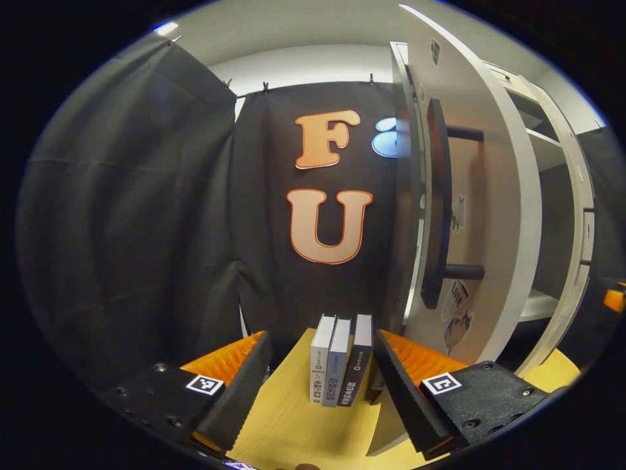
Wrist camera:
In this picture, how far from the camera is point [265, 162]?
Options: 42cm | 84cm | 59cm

84cm

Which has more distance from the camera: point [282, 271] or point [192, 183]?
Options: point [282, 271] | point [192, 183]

point [282, 271]

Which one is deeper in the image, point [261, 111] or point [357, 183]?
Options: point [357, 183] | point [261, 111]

point [261, 111]

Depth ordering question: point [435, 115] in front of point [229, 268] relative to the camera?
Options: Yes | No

Yes

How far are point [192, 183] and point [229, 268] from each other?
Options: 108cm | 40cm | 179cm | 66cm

40cm

